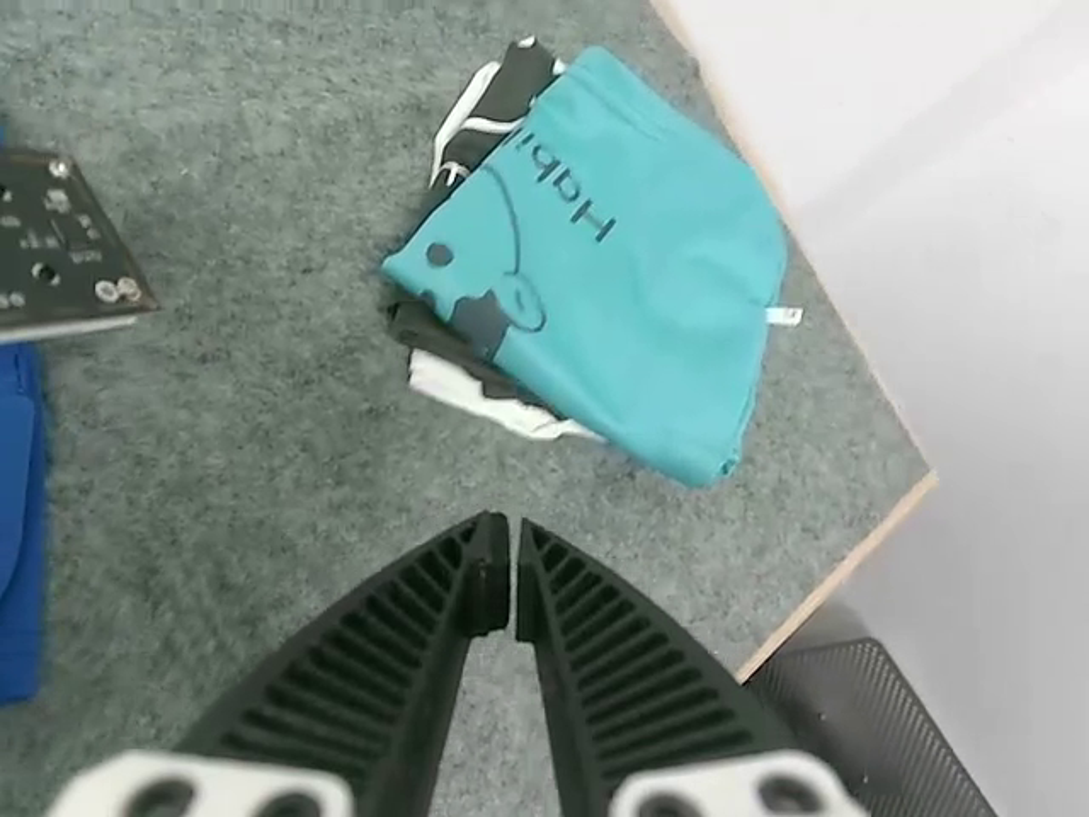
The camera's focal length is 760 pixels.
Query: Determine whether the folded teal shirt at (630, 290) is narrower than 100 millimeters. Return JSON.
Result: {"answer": false}
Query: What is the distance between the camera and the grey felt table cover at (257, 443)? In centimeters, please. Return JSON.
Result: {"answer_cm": 27}
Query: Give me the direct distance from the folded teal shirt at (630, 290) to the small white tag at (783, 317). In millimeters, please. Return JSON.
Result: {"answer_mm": 67}
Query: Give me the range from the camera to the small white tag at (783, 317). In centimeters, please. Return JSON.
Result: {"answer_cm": 32}
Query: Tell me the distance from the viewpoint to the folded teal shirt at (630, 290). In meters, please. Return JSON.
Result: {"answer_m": 0.31}
